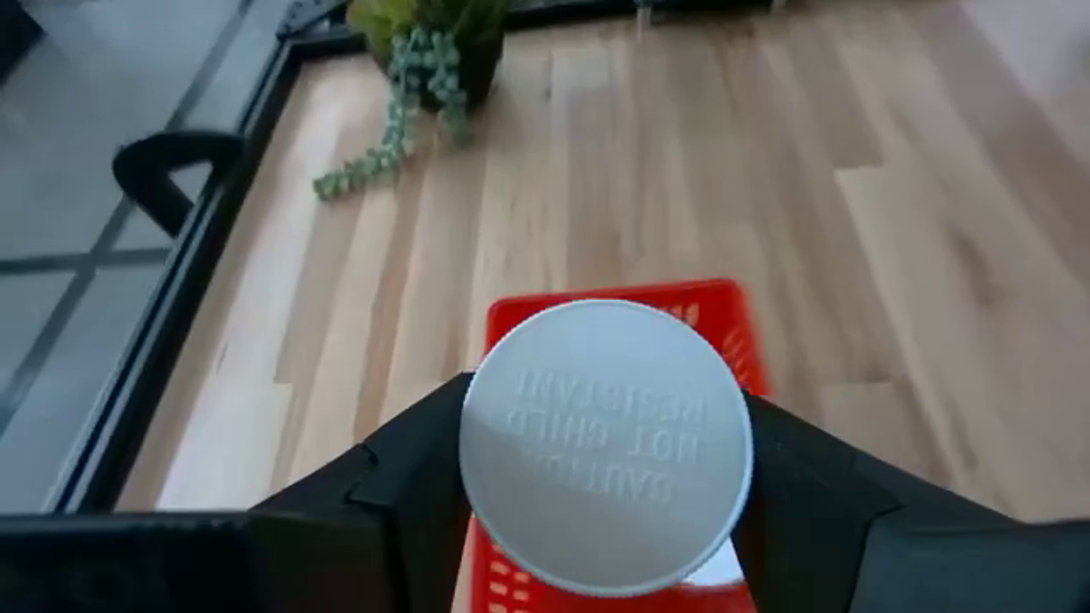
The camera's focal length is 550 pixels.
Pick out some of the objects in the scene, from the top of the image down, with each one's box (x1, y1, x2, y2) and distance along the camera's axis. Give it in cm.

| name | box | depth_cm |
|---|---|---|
| green potted plant | [313, 0, 509, 201] | 36.8 |
| red plastic basket | [470, 279, 770, 613] | 24.4 |

